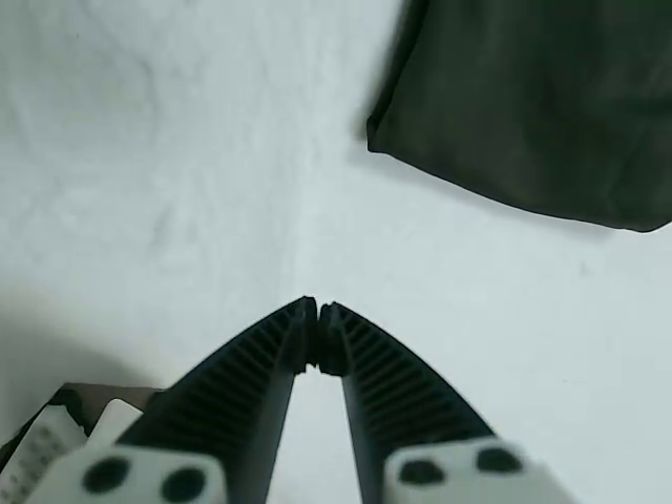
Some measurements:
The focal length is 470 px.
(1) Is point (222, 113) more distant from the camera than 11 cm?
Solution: yes
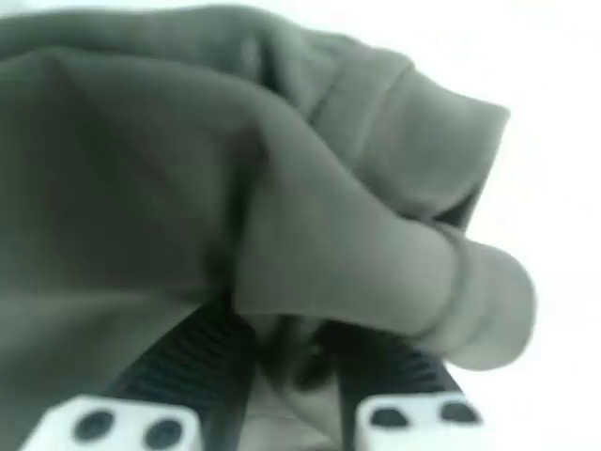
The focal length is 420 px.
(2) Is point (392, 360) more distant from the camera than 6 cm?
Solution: yes
